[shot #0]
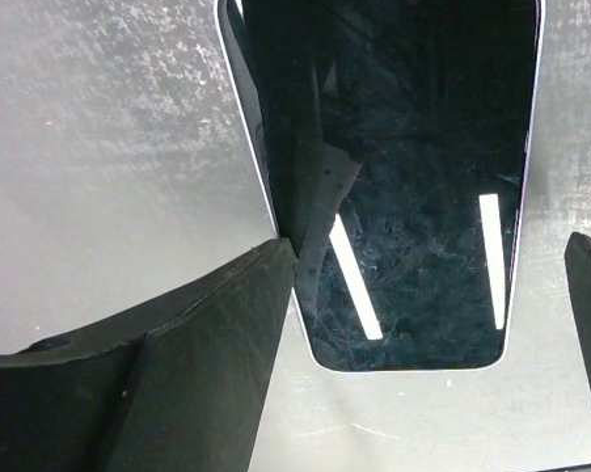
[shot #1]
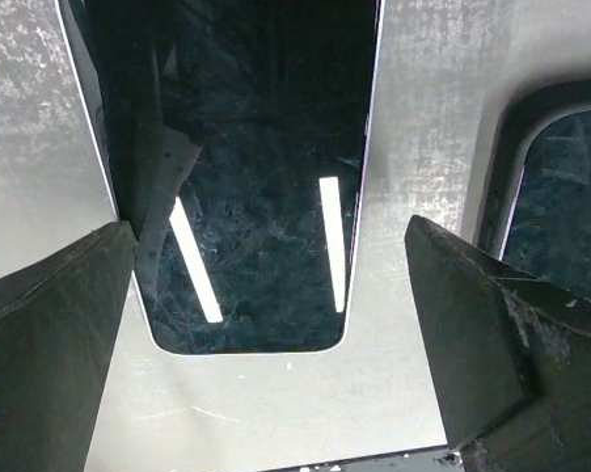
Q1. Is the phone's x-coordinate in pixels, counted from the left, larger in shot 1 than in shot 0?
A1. No.

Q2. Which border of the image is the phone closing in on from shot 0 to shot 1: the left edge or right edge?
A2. Left edge.

